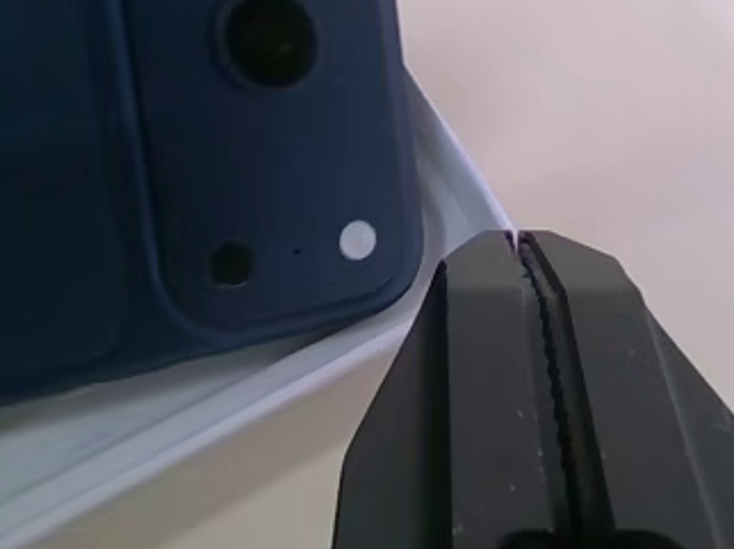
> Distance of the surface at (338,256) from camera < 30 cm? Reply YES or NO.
YES.
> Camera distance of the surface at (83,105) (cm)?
Approximately 11.8 cm.
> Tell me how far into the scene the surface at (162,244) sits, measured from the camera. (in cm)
Approximately 12.3 cm.
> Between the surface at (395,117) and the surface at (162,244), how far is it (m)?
Approximately 0.040 m.
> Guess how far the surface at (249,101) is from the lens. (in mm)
Approximately 127 mm.
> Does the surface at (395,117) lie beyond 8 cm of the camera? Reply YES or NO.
YES.
